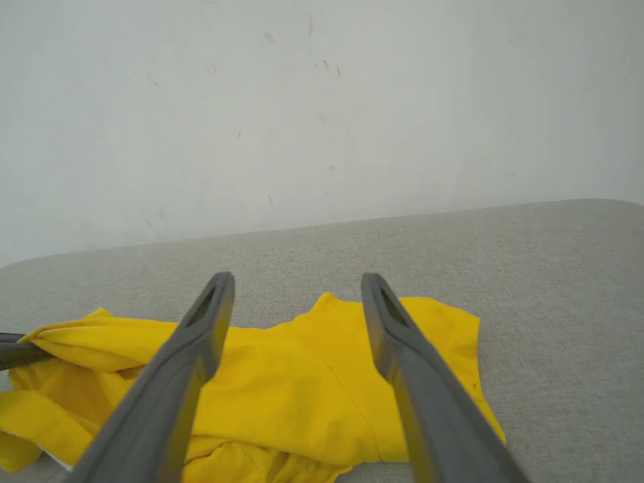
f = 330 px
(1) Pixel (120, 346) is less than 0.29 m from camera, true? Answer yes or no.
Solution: yes
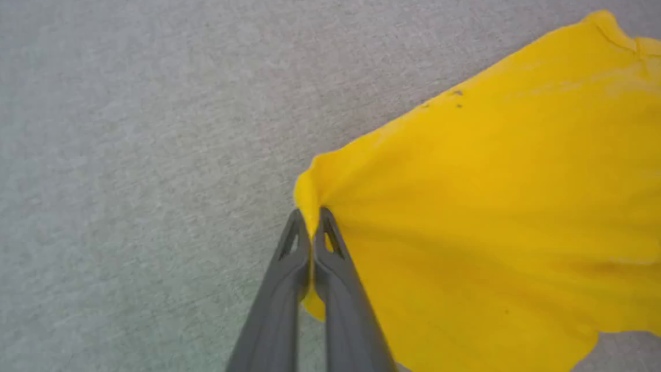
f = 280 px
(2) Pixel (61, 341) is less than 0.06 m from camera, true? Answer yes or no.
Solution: no
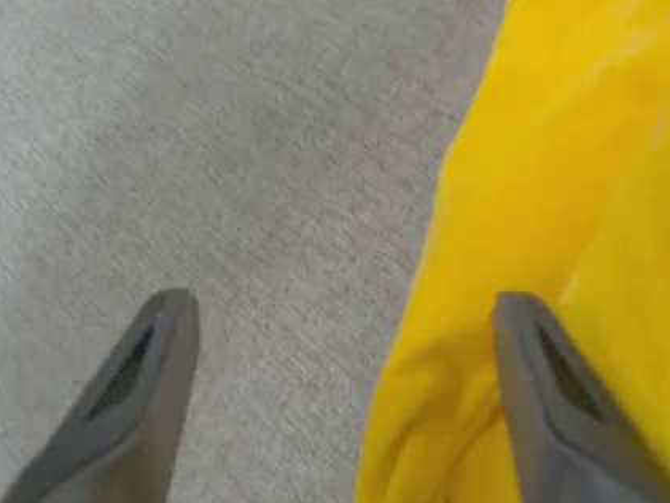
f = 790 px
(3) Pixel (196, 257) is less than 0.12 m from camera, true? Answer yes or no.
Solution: no
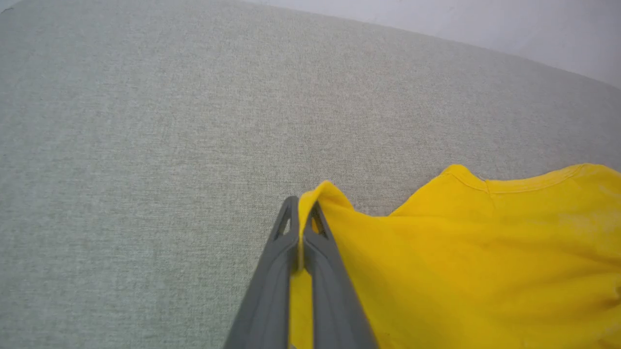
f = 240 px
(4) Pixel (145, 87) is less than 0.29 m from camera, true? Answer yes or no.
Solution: yes
